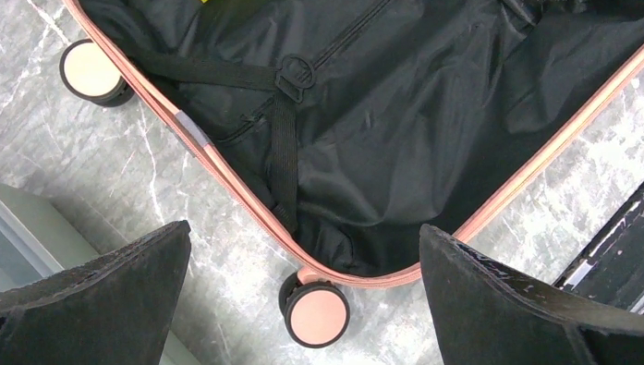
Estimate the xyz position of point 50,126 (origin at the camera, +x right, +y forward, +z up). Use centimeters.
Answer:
(-27.1, 39.2, 5.6)

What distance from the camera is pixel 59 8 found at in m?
0.41

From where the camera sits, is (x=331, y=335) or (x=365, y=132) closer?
(x=331, y=335)

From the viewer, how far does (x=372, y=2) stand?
406 mm

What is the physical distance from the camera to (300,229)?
314mm

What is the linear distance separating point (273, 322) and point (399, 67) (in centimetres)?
27.3

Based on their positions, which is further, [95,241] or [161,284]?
[95,241]

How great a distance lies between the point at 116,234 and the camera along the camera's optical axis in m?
0.38

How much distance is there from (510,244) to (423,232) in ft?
0.95

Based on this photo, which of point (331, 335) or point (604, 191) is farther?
point (604, 191)

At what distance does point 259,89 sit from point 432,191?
191 millimetres

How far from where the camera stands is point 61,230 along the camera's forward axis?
13.06 inches

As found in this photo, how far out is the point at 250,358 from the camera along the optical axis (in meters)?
0.37

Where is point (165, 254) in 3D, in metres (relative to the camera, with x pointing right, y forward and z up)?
(-0.050, 0.126, -0.023)

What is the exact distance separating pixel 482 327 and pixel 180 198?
1.125 ft

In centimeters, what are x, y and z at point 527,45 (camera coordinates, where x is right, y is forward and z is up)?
(19.3, 37.6, 12.9)

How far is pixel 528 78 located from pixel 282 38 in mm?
235

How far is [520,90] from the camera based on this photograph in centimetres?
36.2

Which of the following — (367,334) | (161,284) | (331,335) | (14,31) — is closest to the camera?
(161,284)

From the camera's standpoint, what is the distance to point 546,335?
6.7 cm

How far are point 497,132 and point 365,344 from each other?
0.23 m

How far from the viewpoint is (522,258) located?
1.279 ft

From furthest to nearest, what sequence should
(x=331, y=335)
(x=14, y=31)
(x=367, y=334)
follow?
(x=14, y=31) > (x=367, y=334) > (x=331, y=335)
